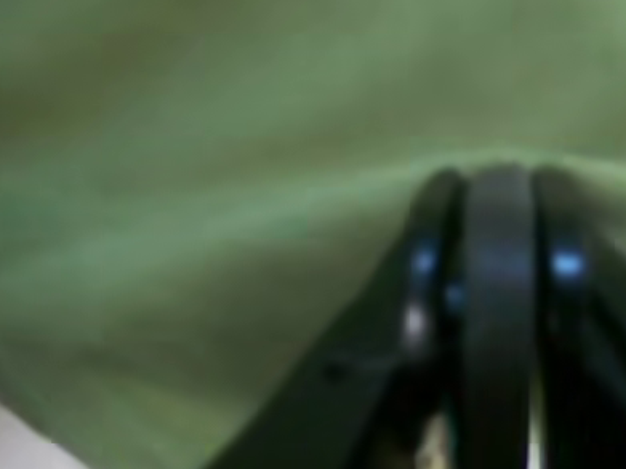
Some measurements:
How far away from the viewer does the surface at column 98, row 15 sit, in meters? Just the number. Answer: 0.203
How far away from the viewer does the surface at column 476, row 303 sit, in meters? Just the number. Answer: 0.091
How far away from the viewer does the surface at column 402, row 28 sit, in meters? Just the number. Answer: 0.186
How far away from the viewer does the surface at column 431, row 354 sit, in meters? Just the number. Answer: 0.092
